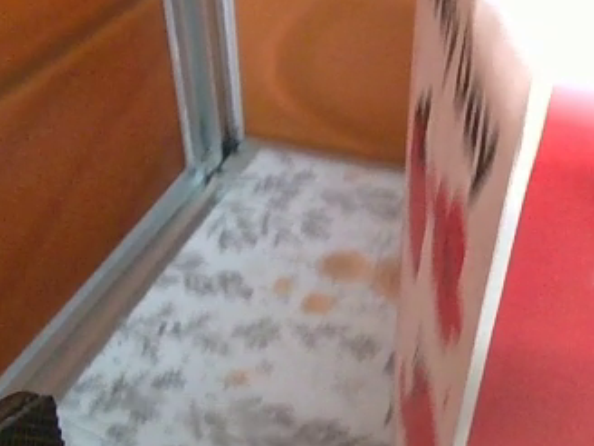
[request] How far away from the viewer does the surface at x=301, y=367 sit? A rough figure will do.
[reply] 40 cm
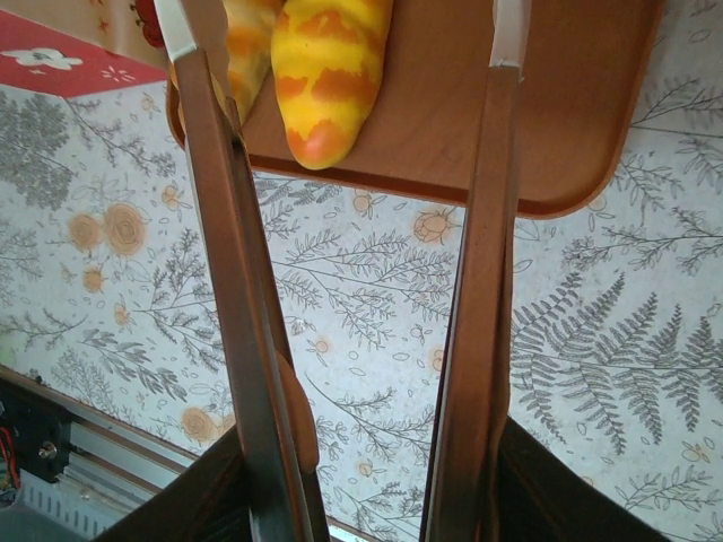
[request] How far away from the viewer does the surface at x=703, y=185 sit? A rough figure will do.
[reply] 21 cm
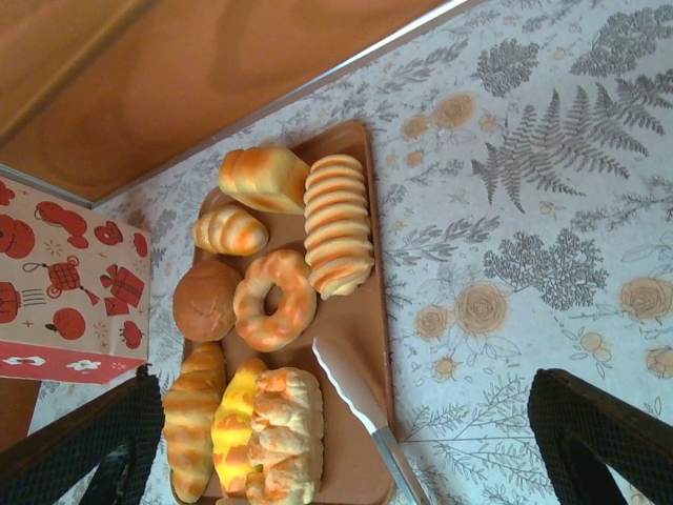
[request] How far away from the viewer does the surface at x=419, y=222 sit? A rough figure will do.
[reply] 37 cm
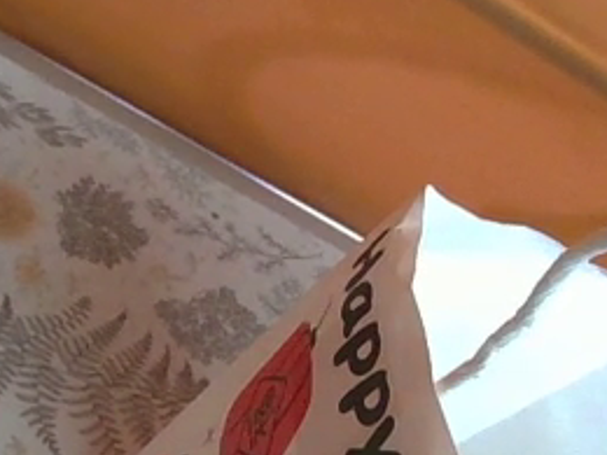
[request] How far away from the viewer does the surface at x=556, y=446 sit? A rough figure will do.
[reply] 33 cm
